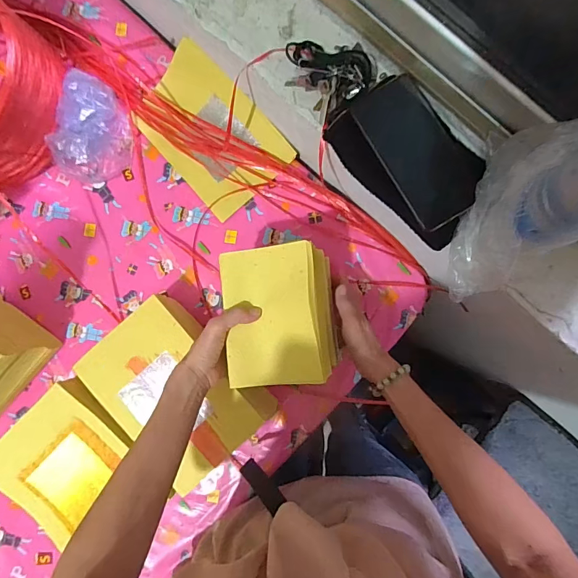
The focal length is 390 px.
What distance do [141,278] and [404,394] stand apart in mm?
427

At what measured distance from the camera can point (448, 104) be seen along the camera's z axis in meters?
0.441

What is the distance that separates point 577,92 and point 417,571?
2.295 ft

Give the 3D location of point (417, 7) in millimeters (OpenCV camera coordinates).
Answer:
(126, -274, 380)

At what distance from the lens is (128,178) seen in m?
0.615

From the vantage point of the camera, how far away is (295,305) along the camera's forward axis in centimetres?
44.9

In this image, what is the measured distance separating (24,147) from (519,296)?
69.6cm

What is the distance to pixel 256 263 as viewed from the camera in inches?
18.40

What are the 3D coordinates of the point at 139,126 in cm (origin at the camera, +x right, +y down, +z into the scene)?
(-23.4, -25.6, 61.2)

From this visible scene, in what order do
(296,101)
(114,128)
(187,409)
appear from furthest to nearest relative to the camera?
(114,128) > (296,101) > (187,409)

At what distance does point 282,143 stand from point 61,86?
0.333 meters

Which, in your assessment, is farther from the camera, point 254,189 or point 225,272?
point 254,189

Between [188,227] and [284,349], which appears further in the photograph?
[188,227]

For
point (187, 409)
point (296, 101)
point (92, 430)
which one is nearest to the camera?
point (187, 409)

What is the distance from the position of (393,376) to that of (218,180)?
0.388 meters

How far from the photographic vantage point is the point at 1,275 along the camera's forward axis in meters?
0.615

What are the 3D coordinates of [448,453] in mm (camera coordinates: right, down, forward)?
(163, 168, 398)

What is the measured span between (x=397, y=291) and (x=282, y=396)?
0.240m

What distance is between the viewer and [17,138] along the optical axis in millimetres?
539

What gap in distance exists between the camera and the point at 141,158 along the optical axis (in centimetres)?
61.5

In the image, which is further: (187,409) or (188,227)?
(188,227)

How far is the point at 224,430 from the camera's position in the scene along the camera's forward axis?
1.741 ft

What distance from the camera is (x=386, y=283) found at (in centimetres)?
59.6
